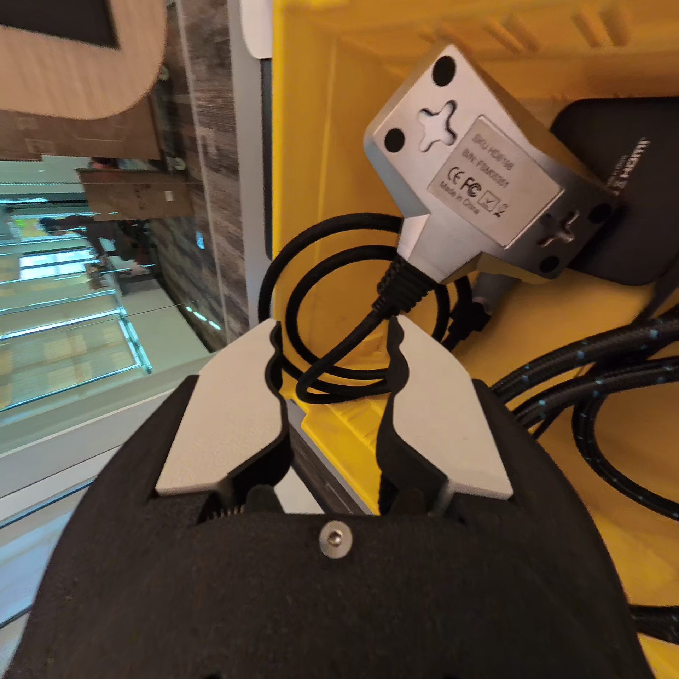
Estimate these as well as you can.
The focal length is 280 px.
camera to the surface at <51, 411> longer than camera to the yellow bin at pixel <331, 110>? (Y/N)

Y

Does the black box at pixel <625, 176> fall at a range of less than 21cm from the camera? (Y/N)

Y

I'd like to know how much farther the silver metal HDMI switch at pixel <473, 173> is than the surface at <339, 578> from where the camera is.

5.9cm

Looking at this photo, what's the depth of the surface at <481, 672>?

3.7cm

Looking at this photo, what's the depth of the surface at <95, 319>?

430.4cm

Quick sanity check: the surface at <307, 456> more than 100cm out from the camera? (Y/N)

Y

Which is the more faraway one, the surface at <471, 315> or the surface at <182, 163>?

the surface at <182, 163>

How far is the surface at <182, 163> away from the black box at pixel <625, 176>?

308.9cm

